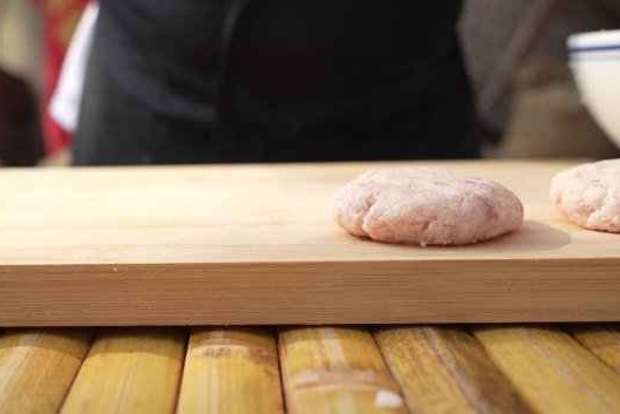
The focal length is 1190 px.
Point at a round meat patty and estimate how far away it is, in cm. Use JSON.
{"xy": [427, 208], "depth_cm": 55.8}
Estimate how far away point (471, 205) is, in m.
0.561
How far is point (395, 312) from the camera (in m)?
0.553
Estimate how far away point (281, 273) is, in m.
0.550
